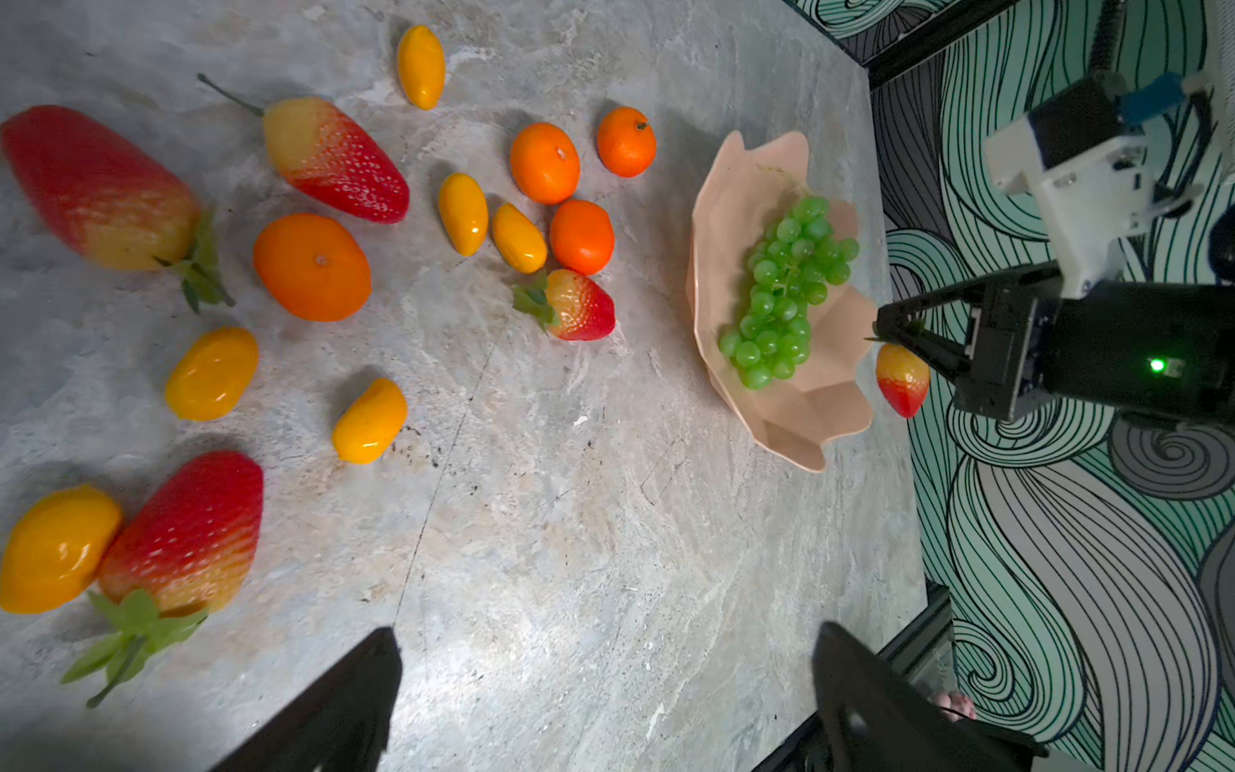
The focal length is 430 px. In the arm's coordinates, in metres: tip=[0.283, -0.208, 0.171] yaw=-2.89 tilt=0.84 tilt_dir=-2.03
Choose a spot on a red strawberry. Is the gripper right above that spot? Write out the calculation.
Red strawberry: at (903, 381)
Spot straight below the gripper: (424, 536)
Offset right in the image ~ 0.279 m
Offset up in the image ~ 0.085 m
Image right, in the arm's axes = (cos(yaw), sin(yaw)) = (cos(-2.89), sin(-2.89)) = (-0.969, -0.249)
Image up, in the arm's axes = (-sin(yaw), cos(yaw)) = (0.249, -0.969)
Move = offset right * image right + offset up * image up = 0.279 * (-0.969, -0.249) + 0.085 * (0.249, -0.969) = (-0.249, -0.152) m
Goal = tip + move = (0.283, -0.208) + (-0.249, -0.152) = (0.034, -0.360) m
Distance to move = sqrt((-0.249)**2 + (-0.152)**2) = 0.292 m
Lined up (within 0.02 m)? 0.292 >= 0.02, so no
